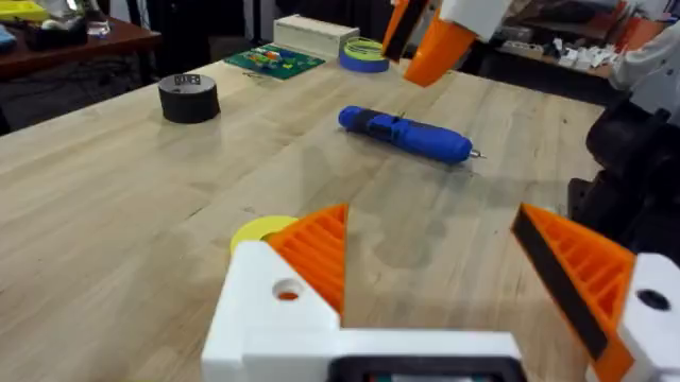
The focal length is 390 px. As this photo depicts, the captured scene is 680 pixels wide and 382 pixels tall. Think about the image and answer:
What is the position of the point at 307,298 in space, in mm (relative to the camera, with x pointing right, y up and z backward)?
(-10, -34, -127)

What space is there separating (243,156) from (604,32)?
1.713 meters

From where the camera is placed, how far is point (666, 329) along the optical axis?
0.406ft

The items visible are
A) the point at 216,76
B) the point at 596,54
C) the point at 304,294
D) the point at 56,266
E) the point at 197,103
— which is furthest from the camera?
the point at 596,54

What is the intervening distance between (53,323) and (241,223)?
17.9 cm

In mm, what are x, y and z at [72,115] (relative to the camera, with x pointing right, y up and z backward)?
(-391, 118, -572)

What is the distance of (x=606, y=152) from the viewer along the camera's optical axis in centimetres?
36.0

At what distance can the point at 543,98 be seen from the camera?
33.14 inches

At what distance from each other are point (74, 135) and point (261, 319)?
54.1 centimetres

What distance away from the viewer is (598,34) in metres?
1.559

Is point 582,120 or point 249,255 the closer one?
point 249,255

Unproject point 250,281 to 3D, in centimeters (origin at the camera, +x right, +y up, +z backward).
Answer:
(-3.0, -3.0, -13.3)

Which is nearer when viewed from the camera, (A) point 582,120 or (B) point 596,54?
(A) point 582,120

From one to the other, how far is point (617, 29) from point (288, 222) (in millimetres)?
1818

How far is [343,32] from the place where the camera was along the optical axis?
0.907 meters

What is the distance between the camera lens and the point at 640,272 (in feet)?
0.478

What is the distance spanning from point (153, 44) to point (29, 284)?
1.126 meters

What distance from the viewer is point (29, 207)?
0.403 meters

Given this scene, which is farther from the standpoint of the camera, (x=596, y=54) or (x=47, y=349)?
(x=596, y=54)

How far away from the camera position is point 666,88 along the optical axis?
0.317m

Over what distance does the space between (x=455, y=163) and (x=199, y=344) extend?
41.9 cm

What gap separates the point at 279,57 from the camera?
0.849 m

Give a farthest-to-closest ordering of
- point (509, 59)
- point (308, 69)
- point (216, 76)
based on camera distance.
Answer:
point (509, 59)
point (308, 69)
point (216, 76)
